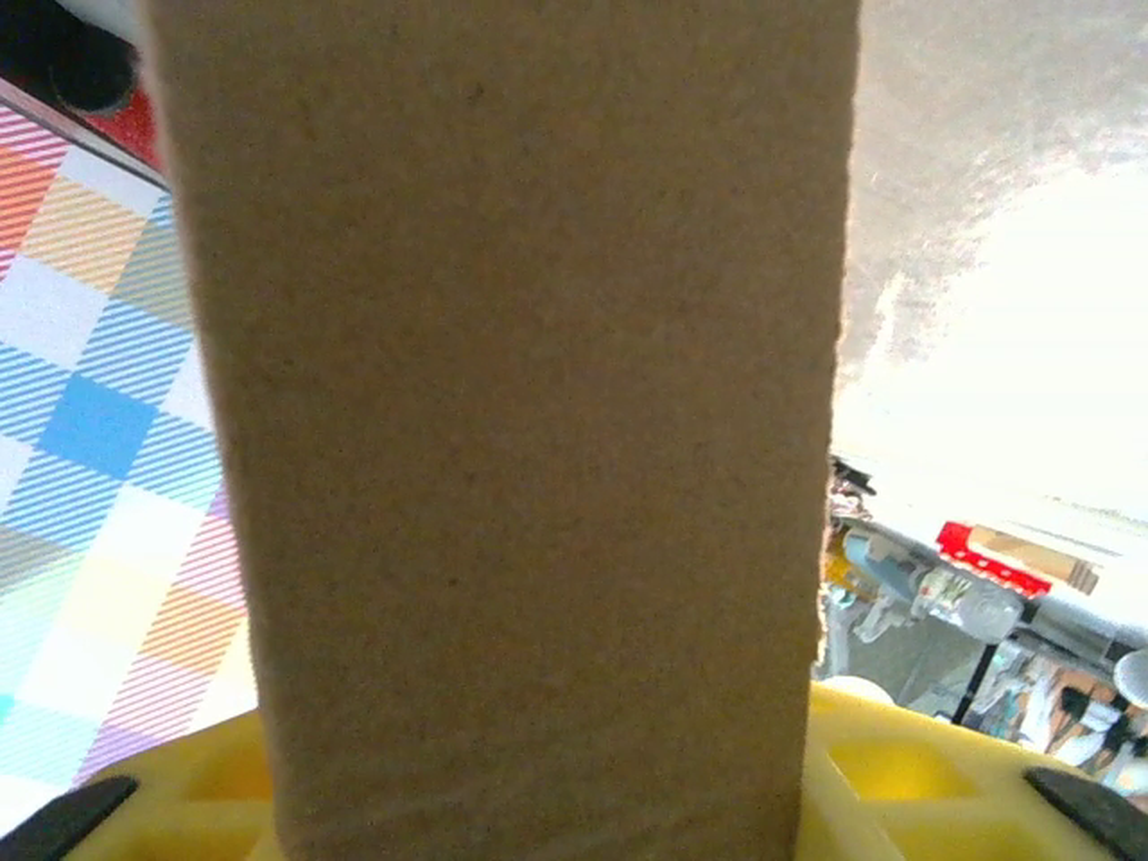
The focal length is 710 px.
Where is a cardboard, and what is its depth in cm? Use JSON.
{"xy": [515, 250], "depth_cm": 4.6}
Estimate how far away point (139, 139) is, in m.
0.337
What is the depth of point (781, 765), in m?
0.061
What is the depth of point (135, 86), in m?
0.312
